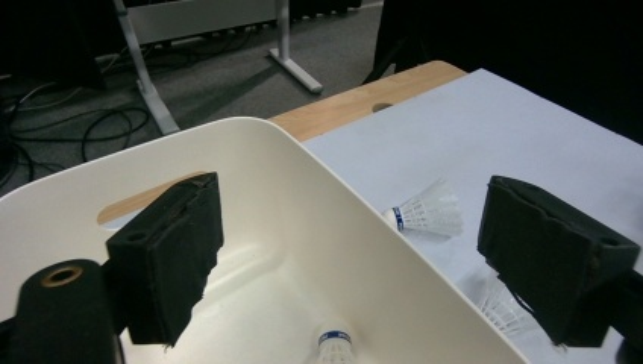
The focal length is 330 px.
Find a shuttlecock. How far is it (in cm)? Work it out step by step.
Position in the image: (334, 345)
Opposite edges: (319, 343), (351, 343)
Span in pixels = 351 - 319 = 32 px
Physical span ≈ 2.5 cm
Distance = focal length · physical span / span in pixels = 330 · 2.5 / 32 = 25.8 cm
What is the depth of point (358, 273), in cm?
22.9
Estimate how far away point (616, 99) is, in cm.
79.9
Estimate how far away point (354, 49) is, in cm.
211.1
